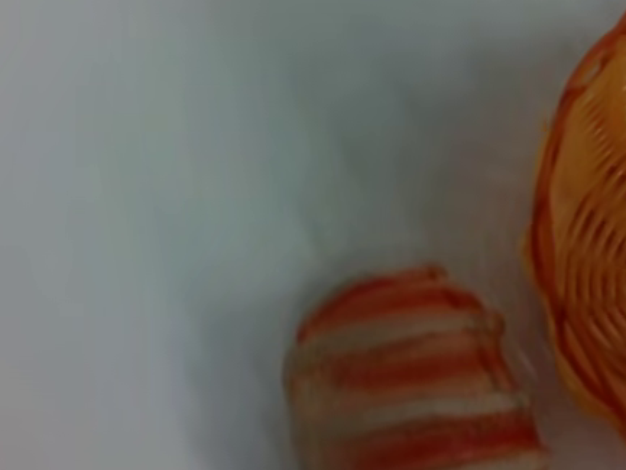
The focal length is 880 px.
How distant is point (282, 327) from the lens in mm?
243

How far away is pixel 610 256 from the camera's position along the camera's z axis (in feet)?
0.865

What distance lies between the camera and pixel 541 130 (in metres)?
0.293

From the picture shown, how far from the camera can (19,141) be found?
0.791ft

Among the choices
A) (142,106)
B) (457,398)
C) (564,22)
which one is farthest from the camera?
(564,22)

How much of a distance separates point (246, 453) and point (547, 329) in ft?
0.322

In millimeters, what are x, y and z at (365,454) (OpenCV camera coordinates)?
(12, 51, 208)

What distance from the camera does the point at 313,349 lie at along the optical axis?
22.0 centimetres

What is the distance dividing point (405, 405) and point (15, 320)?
101mm

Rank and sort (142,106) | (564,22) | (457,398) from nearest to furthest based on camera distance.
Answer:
(457,398) < (142,106) < (564,22)

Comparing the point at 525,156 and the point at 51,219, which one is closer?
the point at 51,219

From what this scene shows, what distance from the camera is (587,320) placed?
25.2cm

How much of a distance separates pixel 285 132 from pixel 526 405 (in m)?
0.104

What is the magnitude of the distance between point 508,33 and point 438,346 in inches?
5.30

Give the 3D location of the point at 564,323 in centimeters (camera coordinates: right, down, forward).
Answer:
(6.2, 2.2, 22.5)

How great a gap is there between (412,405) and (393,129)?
0.099m

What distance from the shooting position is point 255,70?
0.271m

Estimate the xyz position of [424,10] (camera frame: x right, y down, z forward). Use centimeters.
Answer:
(3.7, -7.6, 29.8)

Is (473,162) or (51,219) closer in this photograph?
(51,219)

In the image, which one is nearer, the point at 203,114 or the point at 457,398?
the point at 457,398

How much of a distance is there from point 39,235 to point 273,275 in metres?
0.065

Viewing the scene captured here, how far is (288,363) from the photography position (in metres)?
0.227

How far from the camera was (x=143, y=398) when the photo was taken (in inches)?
8.90
